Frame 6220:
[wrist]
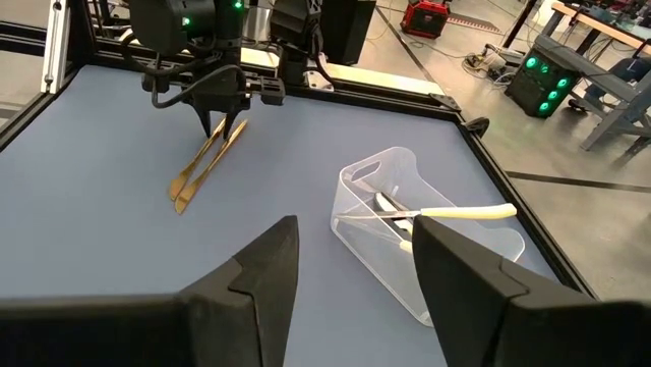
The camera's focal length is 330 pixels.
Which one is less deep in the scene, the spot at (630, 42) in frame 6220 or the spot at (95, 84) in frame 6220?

The spot at (95, 84) in frame 6220.

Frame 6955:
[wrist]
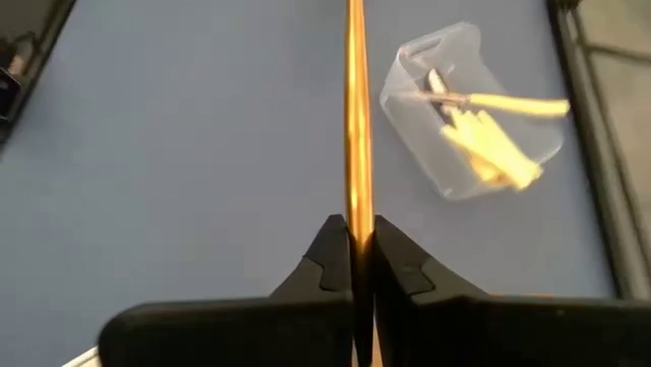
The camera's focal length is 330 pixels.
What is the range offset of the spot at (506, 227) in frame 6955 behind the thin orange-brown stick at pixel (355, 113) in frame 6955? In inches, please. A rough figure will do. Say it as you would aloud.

Thirteen inches.

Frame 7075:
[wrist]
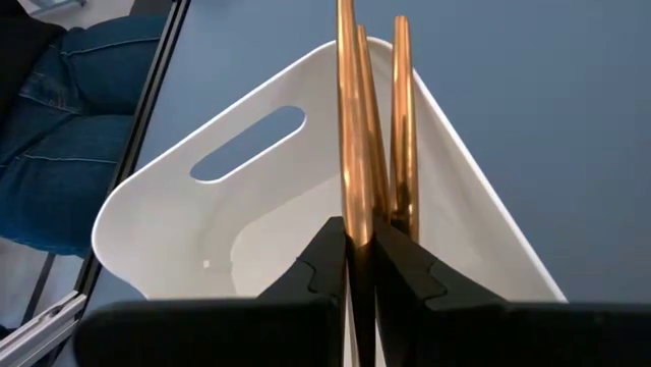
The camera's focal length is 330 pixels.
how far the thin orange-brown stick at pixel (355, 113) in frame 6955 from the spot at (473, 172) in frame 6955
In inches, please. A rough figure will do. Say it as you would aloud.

Twelve inches.

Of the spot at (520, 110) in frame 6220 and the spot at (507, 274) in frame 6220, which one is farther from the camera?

The spot at (520, 110) in frame 6220.

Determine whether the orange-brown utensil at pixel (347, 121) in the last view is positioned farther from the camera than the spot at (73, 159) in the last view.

No.

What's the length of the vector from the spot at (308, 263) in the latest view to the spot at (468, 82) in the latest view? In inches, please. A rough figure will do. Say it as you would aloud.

Six inches.

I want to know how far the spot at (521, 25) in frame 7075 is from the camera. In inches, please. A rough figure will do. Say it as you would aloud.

Seven inches.

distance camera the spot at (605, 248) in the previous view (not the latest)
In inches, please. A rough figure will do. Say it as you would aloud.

Eighteen inches.

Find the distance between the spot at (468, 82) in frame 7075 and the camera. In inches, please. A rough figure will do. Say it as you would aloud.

Seven inches.

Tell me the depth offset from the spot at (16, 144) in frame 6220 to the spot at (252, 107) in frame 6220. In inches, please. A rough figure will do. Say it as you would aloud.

Seven inches.

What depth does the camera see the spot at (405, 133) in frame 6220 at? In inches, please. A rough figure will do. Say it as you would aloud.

Twenty-five inches.

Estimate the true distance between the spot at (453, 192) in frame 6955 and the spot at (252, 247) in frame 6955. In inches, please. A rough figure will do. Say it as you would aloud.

Ten inches.

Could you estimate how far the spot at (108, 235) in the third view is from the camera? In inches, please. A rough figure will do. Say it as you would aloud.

Five inches.

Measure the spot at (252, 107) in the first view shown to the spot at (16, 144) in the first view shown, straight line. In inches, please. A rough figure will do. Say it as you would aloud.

Thirteen inches.

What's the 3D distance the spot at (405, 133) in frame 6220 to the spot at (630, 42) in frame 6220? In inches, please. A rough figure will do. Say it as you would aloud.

One hundred seventeen inches.

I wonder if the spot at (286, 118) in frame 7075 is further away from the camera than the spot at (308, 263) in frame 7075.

Yes.

